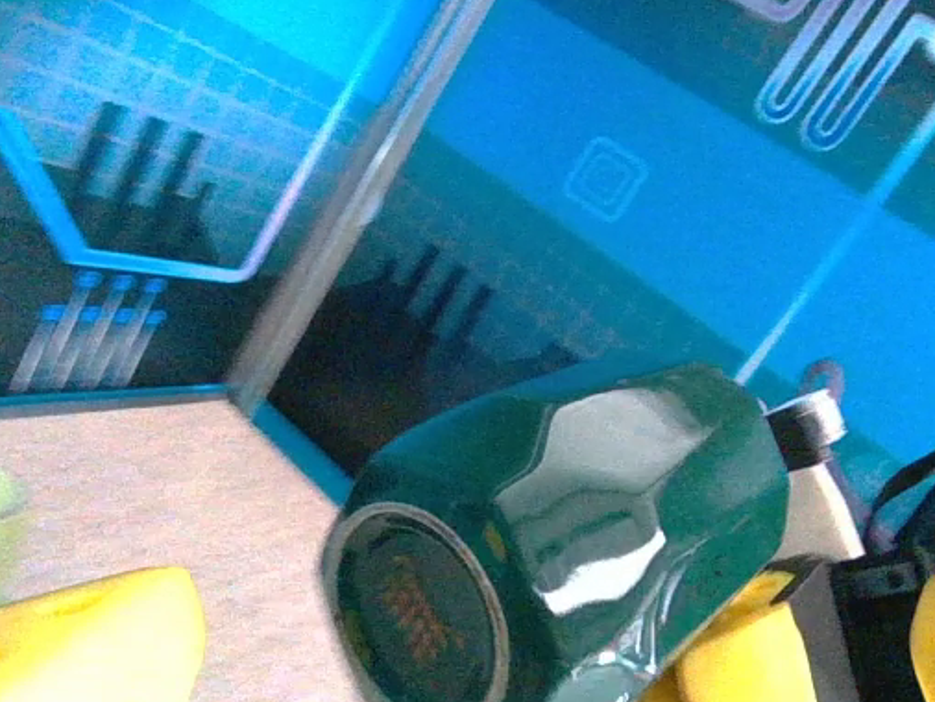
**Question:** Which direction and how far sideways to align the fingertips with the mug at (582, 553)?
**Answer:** right by 5 mm

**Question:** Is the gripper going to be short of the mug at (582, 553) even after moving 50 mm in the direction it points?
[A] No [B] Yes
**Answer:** A

